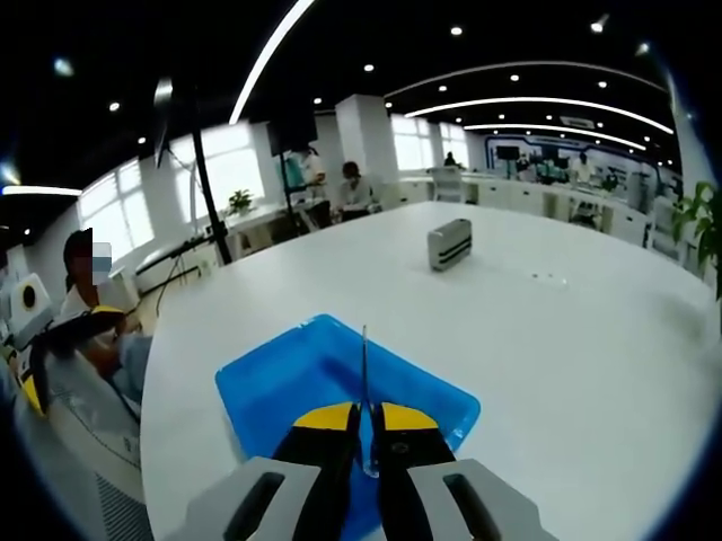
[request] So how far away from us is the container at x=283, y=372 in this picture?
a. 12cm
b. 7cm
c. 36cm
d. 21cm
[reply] d
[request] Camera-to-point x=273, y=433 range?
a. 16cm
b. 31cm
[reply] a
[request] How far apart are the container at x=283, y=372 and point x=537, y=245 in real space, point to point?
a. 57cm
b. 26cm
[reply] a
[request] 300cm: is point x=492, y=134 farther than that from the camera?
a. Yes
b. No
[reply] a
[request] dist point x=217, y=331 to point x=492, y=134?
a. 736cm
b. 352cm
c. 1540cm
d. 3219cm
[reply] a
